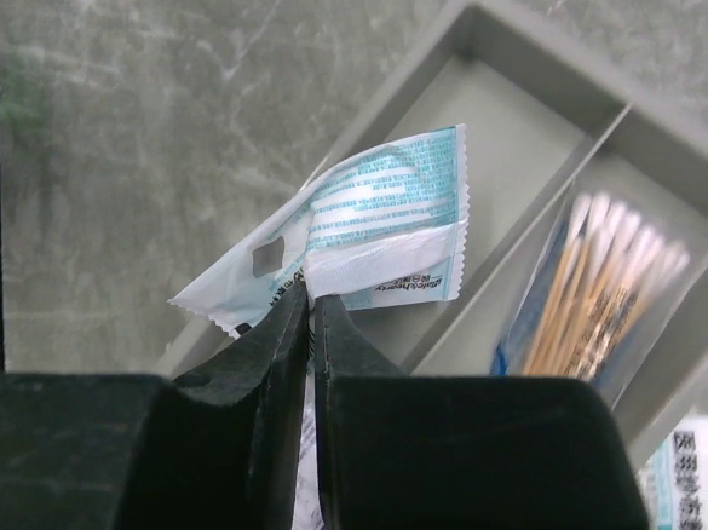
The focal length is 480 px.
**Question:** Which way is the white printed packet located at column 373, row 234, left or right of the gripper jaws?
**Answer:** Right.

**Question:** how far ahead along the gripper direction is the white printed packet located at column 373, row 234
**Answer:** About 0.3 inches.

